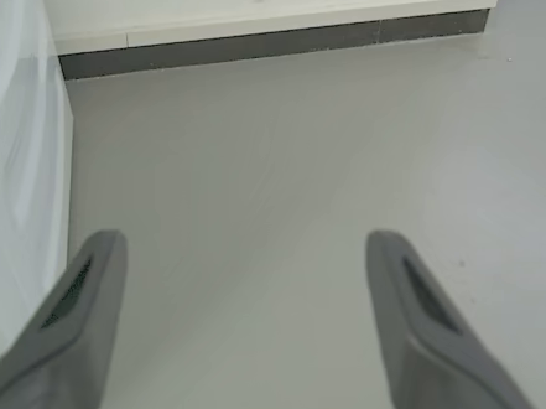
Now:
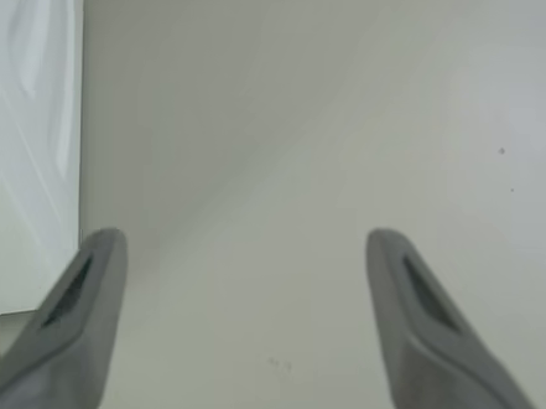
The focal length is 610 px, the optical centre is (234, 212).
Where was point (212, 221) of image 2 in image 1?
[193, 335]
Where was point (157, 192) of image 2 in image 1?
[141, 308]
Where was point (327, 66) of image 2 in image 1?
[299, 185]
